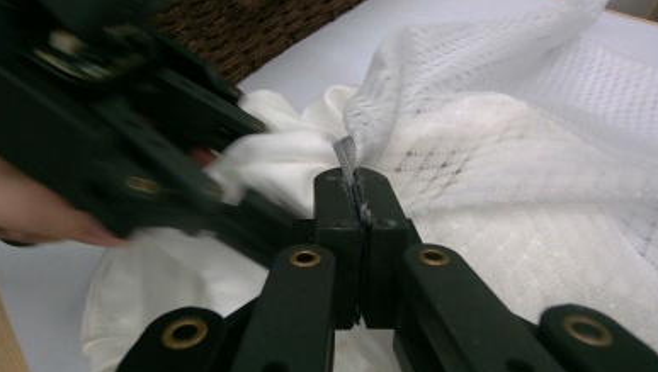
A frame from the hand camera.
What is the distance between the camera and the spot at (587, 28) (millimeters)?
297 millimeters

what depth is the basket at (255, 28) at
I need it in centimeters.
31.8 centimeters

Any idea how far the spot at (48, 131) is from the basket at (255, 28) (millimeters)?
248 millimeters

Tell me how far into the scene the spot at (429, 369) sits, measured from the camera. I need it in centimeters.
6.7 centimeters

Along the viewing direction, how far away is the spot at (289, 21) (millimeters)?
339 millimeters

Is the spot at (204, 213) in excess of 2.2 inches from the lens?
yes

